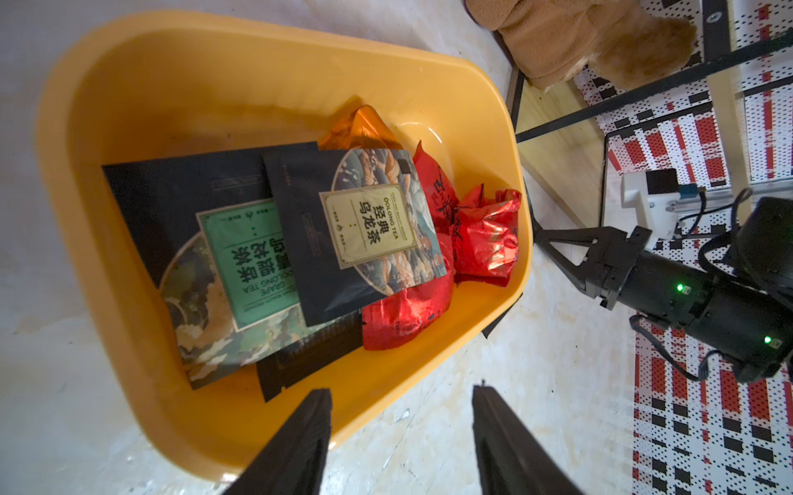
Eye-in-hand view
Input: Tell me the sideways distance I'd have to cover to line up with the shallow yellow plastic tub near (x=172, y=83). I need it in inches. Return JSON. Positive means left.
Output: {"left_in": 3.8}
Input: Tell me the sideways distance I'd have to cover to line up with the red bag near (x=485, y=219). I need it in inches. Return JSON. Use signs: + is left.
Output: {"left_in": -2.4}
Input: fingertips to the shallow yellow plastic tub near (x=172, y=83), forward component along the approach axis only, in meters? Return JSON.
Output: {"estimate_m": 0.070}
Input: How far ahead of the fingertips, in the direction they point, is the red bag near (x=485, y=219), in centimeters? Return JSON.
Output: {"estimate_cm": 12.5}
